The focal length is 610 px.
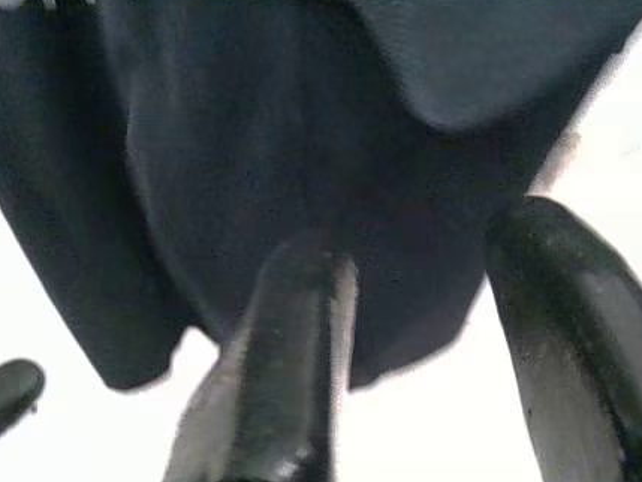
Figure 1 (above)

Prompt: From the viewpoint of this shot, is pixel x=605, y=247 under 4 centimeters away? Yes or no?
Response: no

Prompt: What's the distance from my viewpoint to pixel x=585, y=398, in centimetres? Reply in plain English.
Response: 6.2 centimeters from the camera.

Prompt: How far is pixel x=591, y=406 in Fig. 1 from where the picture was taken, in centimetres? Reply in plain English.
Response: It's about 6.1 centimeters away.

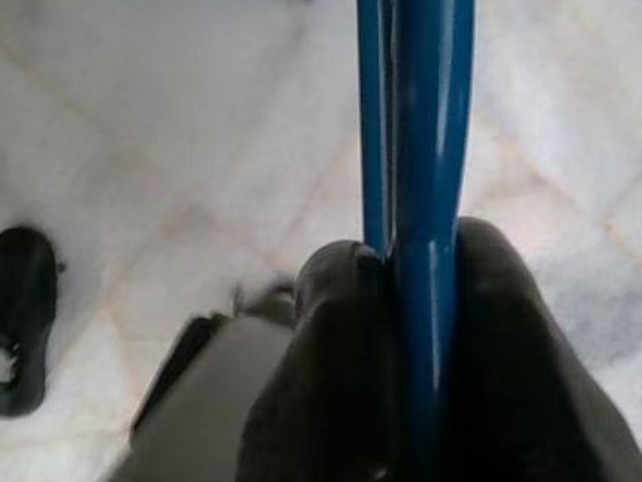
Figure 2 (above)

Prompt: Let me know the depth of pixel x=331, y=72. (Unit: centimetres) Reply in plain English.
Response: Estimated at 61.3 centimeters.

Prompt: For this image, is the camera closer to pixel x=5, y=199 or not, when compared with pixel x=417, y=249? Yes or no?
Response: no

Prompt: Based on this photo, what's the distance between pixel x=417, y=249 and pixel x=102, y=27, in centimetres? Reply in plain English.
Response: Around 62.5 centimeters.

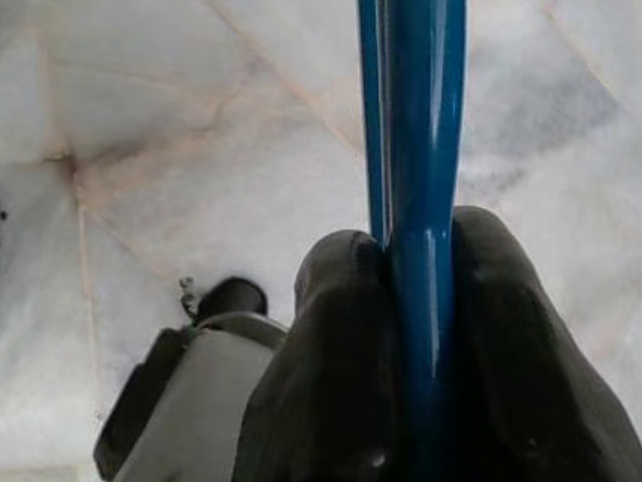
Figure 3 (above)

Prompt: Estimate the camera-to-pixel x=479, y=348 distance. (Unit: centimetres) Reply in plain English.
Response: Looks like 6.5 centimeters.

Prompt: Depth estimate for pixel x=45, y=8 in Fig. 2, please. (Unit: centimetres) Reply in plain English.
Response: Pixel x=45, y=8 in Fig. 2 sits about 61.0 centimeters away.

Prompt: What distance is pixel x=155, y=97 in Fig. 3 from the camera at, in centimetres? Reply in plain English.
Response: 60.2 centimeters or so.

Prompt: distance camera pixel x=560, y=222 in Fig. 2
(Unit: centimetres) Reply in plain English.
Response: About 62.7 centimeters from the camera.

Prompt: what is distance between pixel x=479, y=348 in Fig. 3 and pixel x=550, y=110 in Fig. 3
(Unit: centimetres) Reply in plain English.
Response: Looks like 65.4 centimeters.

